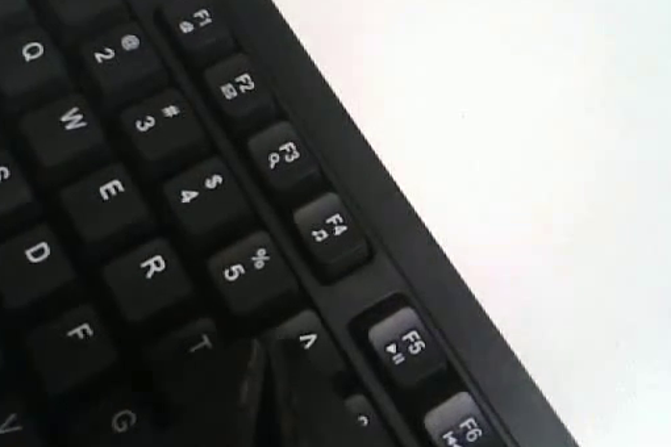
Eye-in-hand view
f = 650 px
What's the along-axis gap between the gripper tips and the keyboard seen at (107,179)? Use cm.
Looks like 3.3 centimetres.
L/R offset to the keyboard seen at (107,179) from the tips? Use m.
Approximately 0.033 metres to the left.
